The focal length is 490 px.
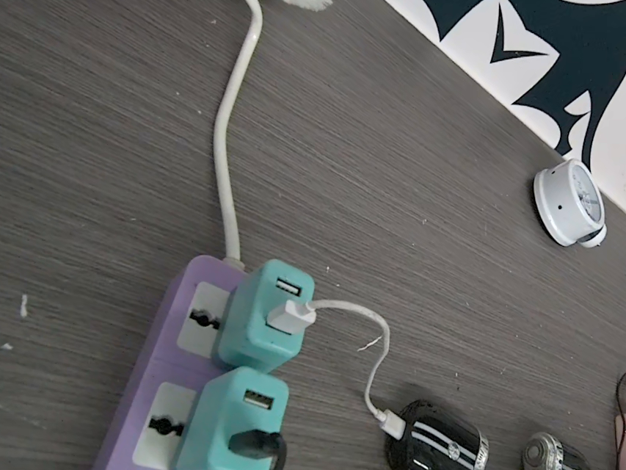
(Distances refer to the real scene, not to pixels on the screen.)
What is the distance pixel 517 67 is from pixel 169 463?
0.550 meters

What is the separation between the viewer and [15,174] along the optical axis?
0.277 m

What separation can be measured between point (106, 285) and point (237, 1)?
224 millimetres

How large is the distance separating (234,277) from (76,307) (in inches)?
2.79

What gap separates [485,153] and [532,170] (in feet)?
0.285

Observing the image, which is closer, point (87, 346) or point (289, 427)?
point (87, 346)

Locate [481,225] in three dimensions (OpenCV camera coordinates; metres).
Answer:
(0.166, -0.009, 0.459)

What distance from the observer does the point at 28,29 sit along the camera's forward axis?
0.309m

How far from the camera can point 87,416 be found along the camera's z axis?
0.248m

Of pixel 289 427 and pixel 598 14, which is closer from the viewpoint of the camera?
pixel 289 427

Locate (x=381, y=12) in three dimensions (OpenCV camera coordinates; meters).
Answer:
(0.072, -0.201, 0.498)

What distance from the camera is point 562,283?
0.501 metres

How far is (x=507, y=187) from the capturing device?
0.509m

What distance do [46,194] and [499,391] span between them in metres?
0.332

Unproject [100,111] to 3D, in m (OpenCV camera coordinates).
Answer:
(-0.109, -0.061, 0.311)

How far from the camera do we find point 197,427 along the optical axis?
214mm

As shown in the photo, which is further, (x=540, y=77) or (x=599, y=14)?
(x=540, y=77)

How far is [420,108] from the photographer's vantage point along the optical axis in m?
0.476

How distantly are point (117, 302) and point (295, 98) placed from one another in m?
0.194

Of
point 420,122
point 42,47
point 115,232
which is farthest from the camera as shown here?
point 420,122

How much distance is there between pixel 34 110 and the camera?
0.962 ft

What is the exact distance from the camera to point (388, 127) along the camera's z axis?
0.441 metres

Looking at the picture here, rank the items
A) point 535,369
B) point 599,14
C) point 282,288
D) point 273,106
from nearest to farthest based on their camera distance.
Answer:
point 282,288
point 273,106
point 535,369
point 599,14
